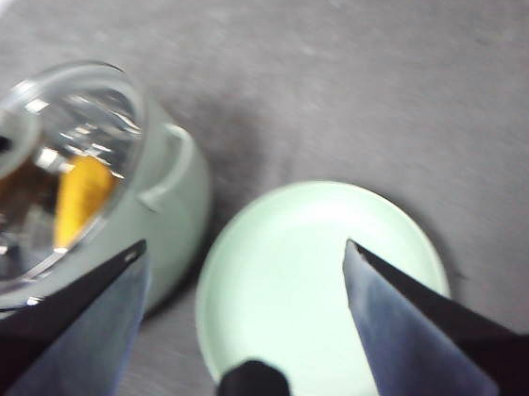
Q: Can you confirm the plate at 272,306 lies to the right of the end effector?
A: yes
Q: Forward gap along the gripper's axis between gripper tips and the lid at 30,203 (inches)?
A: roughly 11.7 in
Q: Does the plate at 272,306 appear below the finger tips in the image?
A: yes
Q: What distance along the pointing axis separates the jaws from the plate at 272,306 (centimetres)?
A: roughly 18.2 cm
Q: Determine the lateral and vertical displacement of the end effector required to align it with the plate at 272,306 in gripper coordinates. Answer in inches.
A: right 0.9 in; down 6.7 in
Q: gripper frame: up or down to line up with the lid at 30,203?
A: down
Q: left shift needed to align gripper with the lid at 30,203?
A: yes
